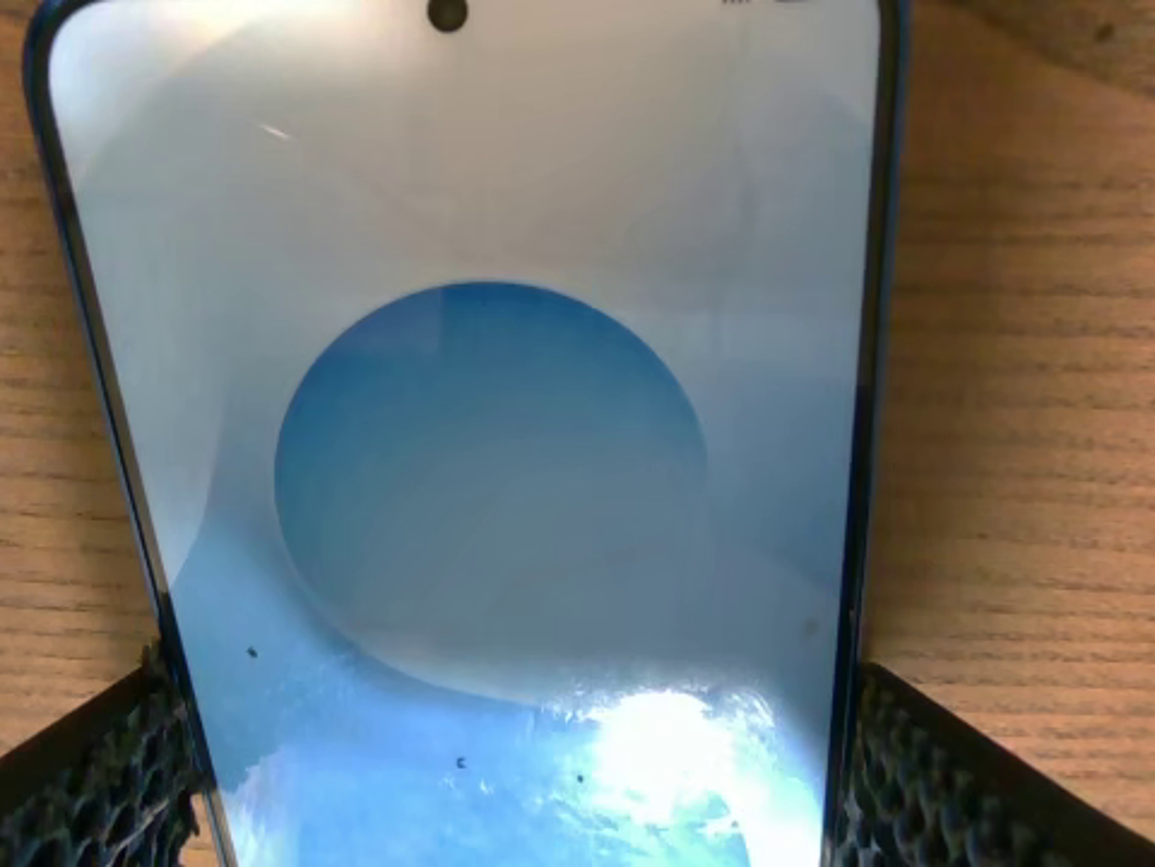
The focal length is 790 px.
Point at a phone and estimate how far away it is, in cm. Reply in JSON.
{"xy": [475, 232], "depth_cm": 7.4}
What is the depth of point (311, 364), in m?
0.078
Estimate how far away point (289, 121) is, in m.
0.071
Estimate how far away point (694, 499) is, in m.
0.081
